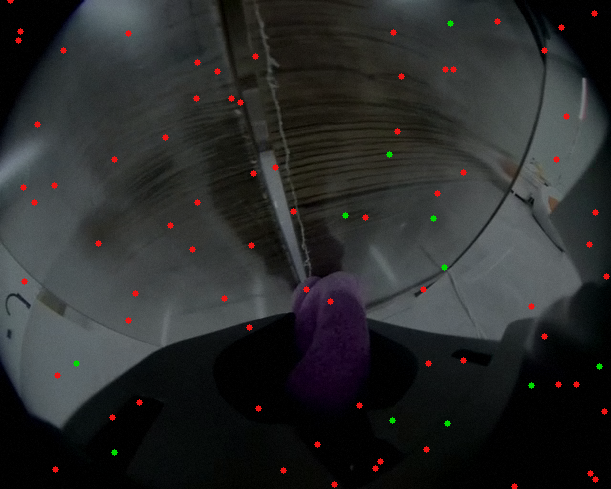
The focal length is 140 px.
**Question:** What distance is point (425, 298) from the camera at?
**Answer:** 0.438 m

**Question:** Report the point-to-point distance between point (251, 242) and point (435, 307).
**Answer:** 0.644 m

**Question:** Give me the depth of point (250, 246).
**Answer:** 0.153 m

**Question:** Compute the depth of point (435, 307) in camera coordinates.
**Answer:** 0.411 m

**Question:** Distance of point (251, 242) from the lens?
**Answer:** 0.151 m

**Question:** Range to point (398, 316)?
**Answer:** 0.423 m

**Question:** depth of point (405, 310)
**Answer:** 0.429 m

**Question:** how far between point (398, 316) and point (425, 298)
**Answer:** 0.137 m

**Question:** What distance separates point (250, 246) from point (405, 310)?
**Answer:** 0.545 m

